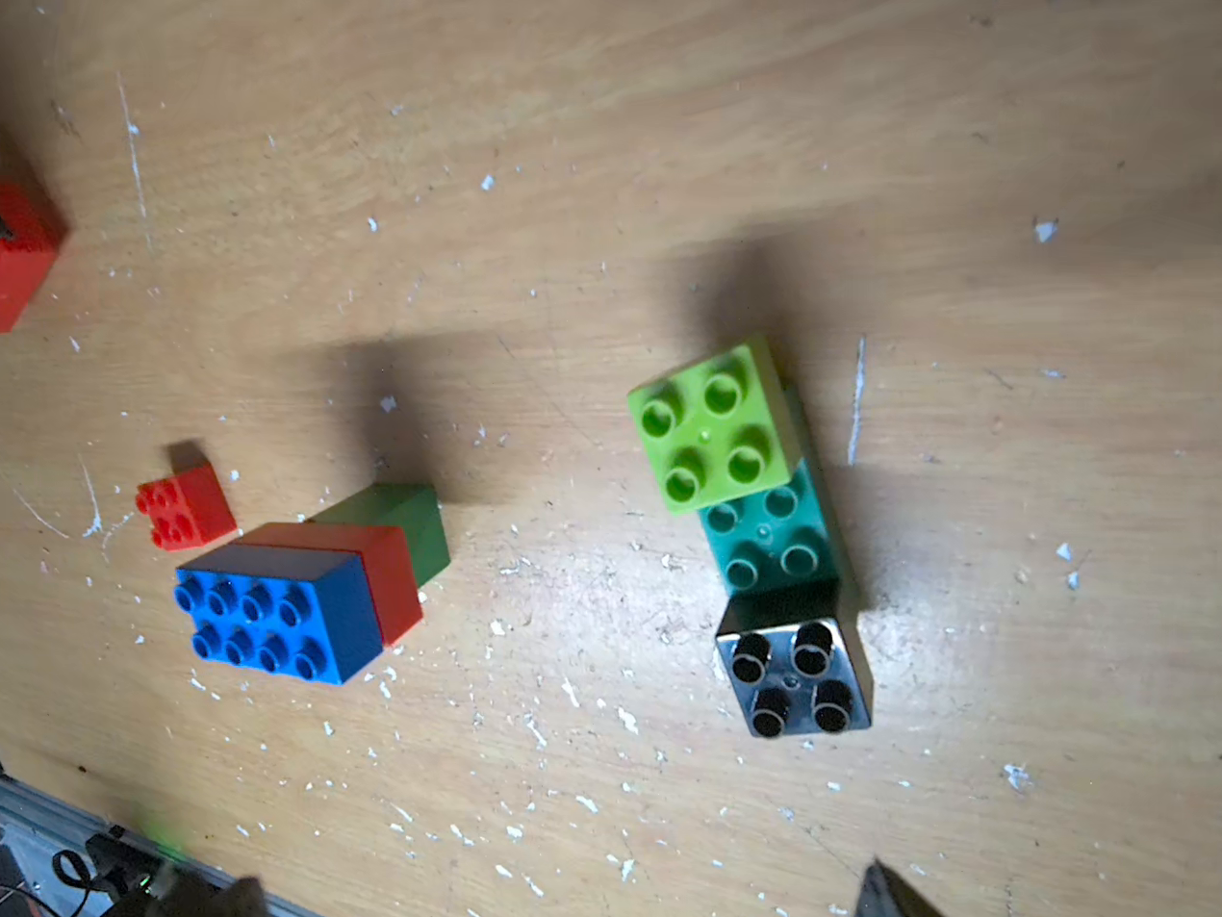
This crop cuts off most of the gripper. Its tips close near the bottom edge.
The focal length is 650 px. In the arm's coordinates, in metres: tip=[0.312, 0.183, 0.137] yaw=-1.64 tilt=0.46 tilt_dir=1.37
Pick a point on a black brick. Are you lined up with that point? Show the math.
Black brick: pixel (794, 675)
Where the gripper would land: (718, 591)
Gap right in the image ≈ 0.024 m
Gap up in the image ≈ -0.011 m
Image right, in the arm's axes = (cos(yaw), sin(yaw)) = (cos(-1.64), sin(-1.64)) = (-0.069, -0.998)
Image up, in the arm's axes = (-sin(yaw), cos(yaw)) = (0.998, -0.069)
Move = gap right · image right + gap up · image up = 0.024 · (-0.069, -0.998) + (-0.011) · (0.998, -0.069) = (-0.013, -0.023) m
Target = tip + move = (0.312, 0.183) + (-0.013, -0.023) = (0.299, 0.160) m
Length of the move = √((-0.013)² + (-0.023)²) = 0.026 m
Lined up (within 0.02 m)? 0.026 ≥ 0.02, so no
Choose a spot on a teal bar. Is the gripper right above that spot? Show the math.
Teal bar: pixel (772, 543)
Where the gripper would land: (718, 591)
Gap right in the image ≈ 0.012 m
Gap up in the image ≈ 0.014 m
Image right, in the arm's axes = (cos(yaw), sin(yaw)) = (cos(-1.64), sin(-1.64)) = (-0.069, -0.998)
Image up, in the arm's axes = (-sin(yaw), cos(yaw)) = (0.998, -0.069)
Move = gap right · image right + gap up · image up = 0.012 · (-0.069, -0.998) + 0.014 · (0.998, -0.069) = (0.013, -0.013) m
Target = tip + move = (0.312, 0.183) + (0.013, -0.013) = (0.325, 0.170) m
Length of the move = √(0.013² + (-0.013)²) = 0.018 m
Lined up (within 0.02 m)? 0.018 < 0.02, so yes
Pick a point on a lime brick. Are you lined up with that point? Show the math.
Lime brick: pixel (707, 427)
Where the gripper would land: (718, 591)
Gap right in the image ≈ -0.003 m
Gap up in the image ≈ 0.047 m
Image right, in the arm's axes = (cos(yaw), sin(yaw)) = (cos(-1.64), sin(-1.64)) = (-0.069, -0.998)
Image up, in the arm's axes = (-sin(yaw), cos(yaw)) = (0.998, -0.069)
Move = gap right · image right + gap up · image up = -0.003 · (-0.069, -0.998) + 0.047 · (0.998, -0.069) = (0.047, 0.000) m
Target = tip + move = (0.312, 0.183) + (0.047, 0.000) = (0.359, 0.183) m
Length of the move = √(0.047² + 0.000²) = 0.047 m
Lined up (within 0.02 m)? 0.047 ≥ 0.02, so no
